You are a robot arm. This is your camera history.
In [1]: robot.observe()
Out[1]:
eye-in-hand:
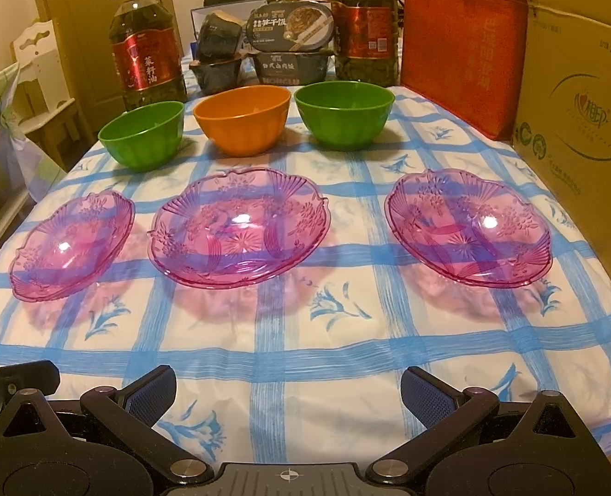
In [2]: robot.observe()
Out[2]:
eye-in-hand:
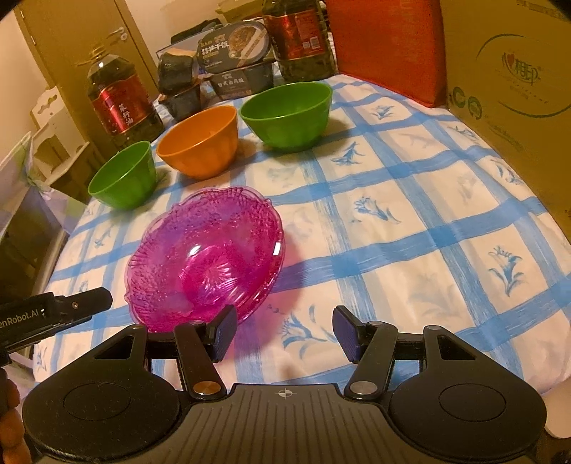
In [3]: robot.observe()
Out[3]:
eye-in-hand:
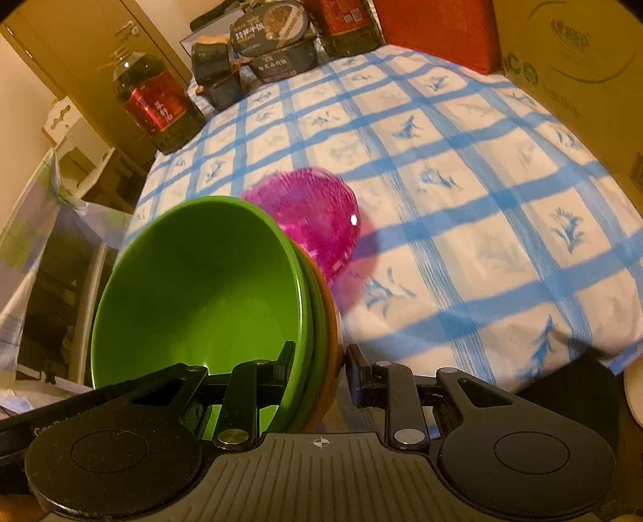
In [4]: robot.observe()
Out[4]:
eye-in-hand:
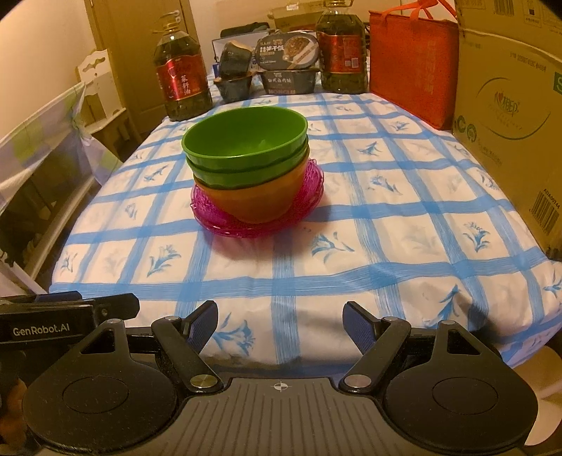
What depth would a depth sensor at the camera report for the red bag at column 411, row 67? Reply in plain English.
I'd estimate 491 millimeters.
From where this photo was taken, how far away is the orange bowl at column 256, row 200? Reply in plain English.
That's 285 millimeters.
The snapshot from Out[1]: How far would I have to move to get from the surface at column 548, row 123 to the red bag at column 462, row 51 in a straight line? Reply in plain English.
That's roughly 222 millimeters.
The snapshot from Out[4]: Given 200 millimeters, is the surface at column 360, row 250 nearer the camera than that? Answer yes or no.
no
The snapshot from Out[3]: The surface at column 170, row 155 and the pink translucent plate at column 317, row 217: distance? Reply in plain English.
The distance is about 560 millimeters.
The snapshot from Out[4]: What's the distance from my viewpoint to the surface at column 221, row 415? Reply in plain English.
It's about 46 millimeters away.
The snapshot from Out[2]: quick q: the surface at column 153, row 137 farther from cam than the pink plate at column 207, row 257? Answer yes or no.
yes
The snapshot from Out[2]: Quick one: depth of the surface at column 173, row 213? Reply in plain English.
311 millimeters or so.
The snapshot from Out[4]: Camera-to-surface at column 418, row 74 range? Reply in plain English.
That's 482 millimeters.
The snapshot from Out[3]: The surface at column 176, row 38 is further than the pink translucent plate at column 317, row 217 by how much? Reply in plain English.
The surface at column 176, row 38 sits 914 millimeters further back.
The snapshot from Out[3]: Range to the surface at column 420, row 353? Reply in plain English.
247 millimeters, roughly.
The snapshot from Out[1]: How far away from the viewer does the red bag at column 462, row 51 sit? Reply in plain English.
519 millimeters, roughly.
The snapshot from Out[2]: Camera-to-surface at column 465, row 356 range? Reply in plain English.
The depth is 65 millimeters.
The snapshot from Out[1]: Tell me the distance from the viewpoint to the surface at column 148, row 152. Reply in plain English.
The camera is 469 millimeters from the surface at column 148, row 152.
